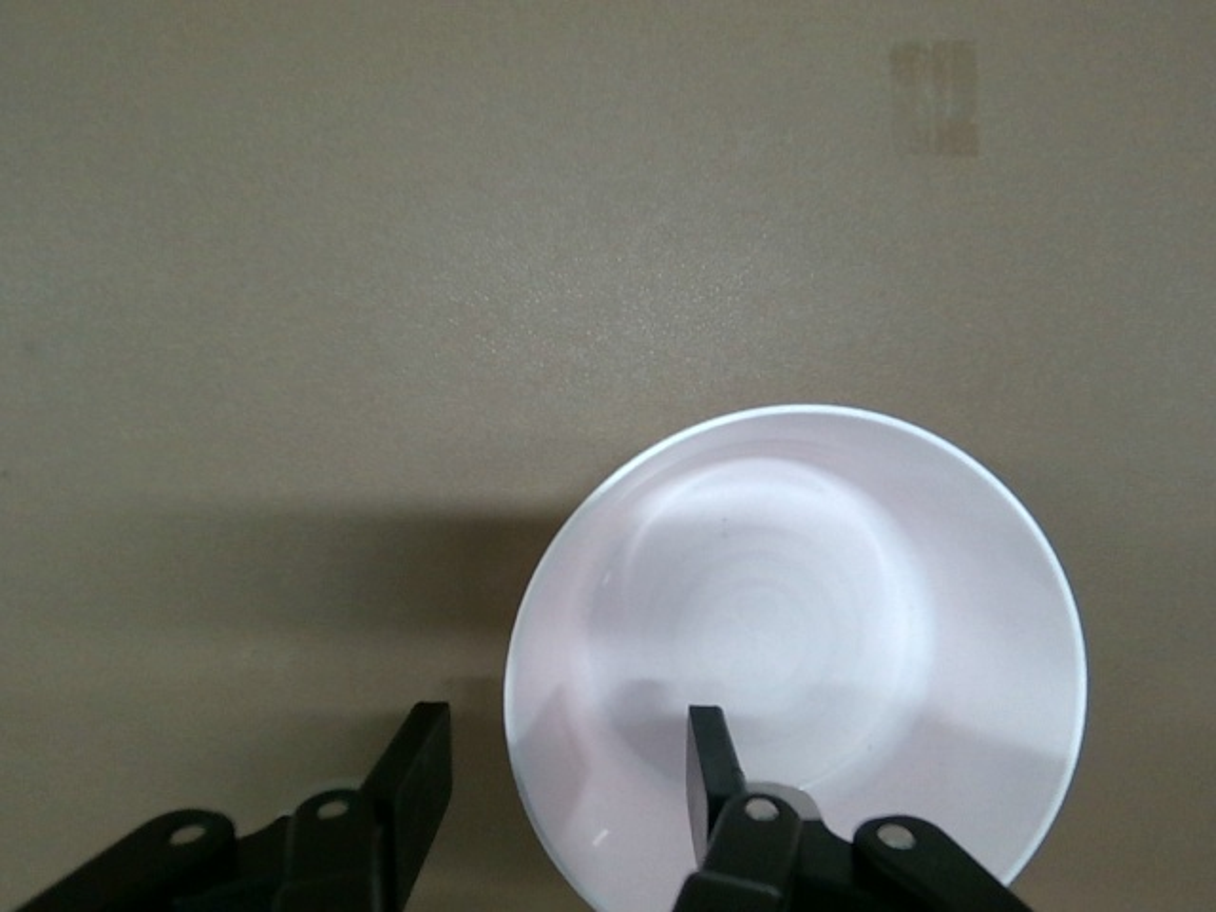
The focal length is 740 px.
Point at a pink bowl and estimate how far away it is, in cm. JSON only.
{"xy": [800, 610], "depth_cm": 19.1}
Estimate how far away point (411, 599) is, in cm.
18.7
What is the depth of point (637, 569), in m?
0.187
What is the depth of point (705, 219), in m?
0.186
